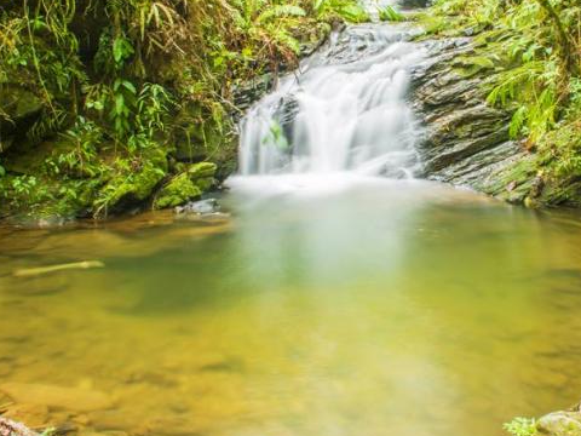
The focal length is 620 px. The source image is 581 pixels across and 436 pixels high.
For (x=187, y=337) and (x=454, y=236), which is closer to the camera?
(x=187, y=337)

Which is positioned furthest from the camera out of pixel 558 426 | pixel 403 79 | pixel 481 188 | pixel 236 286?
pixel 403 79

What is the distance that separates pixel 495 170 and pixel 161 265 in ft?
15.6

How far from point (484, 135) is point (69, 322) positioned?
20.5ft

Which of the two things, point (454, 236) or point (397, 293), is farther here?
point (454, 236)

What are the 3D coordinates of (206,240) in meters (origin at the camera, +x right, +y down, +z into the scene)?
(-0.84, 0.22, 6.65)

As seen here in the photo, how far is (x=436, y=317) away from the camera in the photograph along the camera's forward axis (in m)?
4.53

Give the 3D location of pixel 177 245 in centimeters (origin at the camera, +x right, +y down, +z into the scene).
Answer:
(-110, 26, 648)

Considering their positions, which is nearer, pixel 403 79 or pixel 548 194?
pixel 548 194

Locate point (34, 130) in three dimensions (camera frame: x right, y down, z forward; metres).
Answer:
(-2.81, -1.00, 7.34)

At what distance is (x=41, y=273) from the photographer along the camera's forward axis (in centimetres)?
568

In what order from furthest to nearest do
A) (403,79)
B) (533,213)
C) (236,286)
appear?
(403,79)
(533,213)
(236,286)

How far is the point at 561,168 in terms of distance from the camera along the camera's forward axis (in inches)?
268

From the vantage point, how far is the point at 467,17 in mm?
10492

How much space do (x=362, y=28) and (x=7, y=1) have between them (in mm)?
6719

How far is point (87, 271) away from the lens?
18.7ft

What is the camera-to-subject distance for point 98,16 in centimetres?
737

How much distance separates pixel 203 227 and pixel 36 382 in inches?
134

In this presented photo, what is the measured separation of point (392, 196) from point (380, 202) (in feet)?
1.09

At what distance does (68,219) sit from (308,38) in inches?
218

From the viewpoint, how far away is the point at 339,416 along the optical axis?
134 inches

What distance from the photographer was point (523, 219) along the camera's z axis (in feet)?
21.9

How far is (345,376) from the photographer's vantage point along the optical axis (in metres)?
3.84
